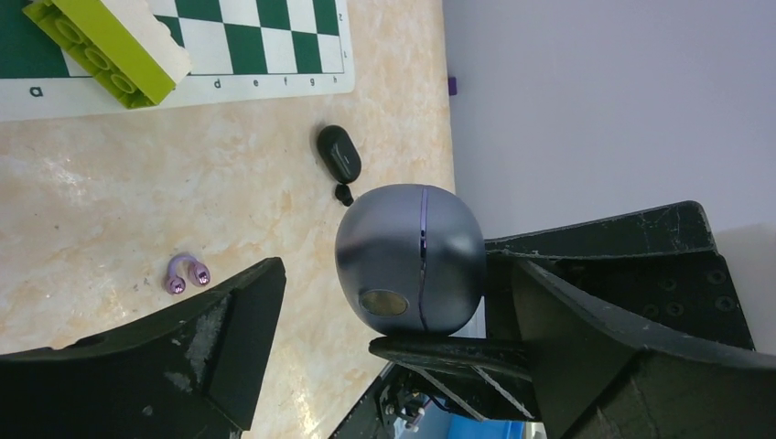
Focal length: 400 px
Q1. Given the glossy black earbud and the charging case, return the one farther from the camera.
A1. The glossy black earbud

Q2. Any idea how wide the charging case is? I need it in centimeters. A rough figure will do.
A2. About 5 centimetres

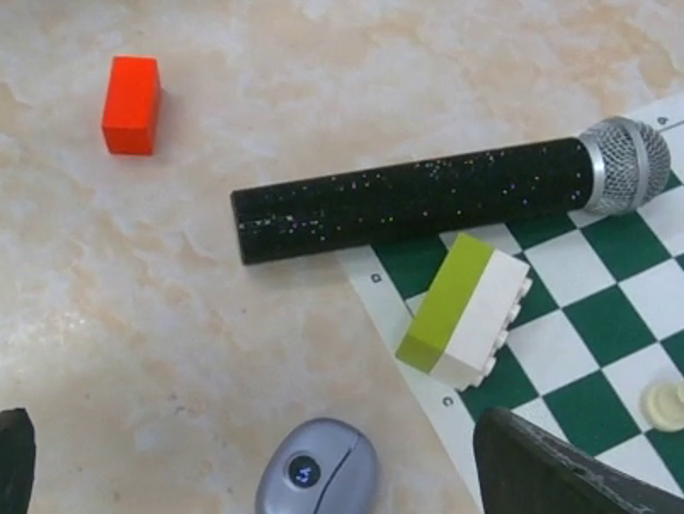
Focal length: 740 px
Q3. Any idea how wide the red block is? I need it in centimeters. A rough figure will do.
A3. About 3 centimetres

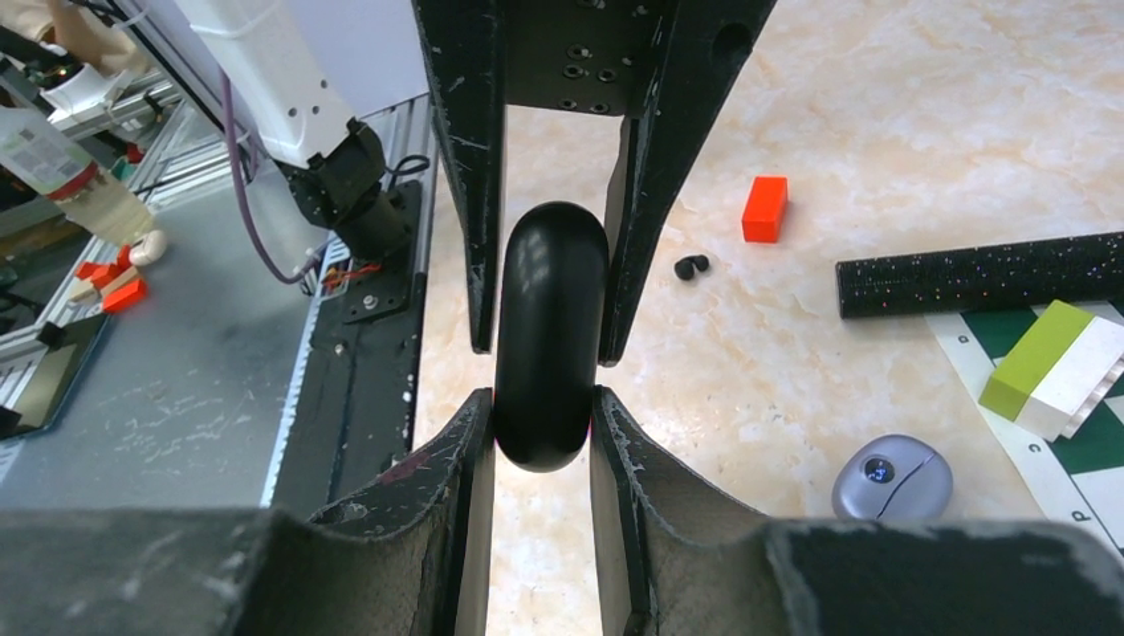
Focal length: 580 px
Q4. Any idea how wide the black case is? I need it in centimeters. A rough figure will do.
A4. About 2 centimetres

